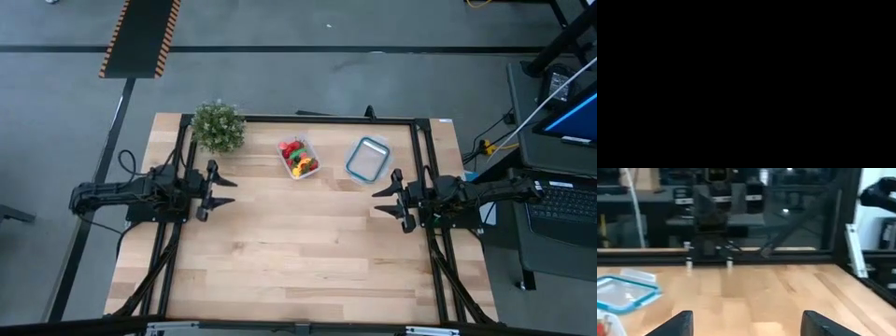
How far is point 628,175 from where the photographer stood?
1123mm

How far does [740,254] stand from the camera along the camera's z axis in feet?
2.56

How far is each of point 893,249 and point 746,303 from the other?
22.21 inches

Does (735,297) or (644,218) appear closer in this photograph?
(735,297)

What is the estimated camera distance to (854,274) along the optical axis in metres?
0.73

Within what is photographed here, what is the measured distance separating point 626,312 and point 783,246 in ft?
1.68

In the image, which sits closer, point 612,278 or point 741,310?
point 741,310

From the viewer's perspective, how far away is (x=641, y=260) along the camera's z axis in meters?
0.74

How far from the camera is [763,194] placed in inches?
23.63

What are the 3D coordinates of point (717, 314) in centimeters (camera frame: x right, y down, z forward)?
(-5.2, 11.3, 49.9)

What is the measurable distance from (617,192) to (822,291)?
85.0 centimetres

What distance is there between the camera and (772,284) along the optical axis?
650 millimetres

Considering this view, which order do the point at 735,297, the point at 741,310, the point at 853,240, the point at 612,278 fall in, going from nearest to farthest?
the point at 741,310
the point at 735,297
the point at 612,278
the point at 853,240

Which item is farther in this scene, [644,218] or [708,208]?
[644,218]

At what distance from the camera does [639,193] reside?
1.13m

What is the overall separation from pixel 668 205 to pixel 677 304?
23.39 inches

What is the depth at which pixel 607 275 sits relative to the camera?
2.034ft

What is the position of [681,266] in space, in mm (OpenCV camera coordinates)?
(-175, 40, 738)

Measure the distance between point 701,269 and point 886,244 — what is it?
134.83 inches

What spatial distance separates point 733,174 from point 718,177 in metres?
0.03

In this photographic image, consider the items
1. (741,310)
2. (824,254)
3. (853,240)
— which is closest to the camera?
(741,310)

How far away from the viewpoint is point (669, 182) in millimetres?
1404

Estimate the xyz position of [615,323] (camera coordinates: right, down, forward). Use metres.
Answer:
(-0.176, 0.096, 0.360)
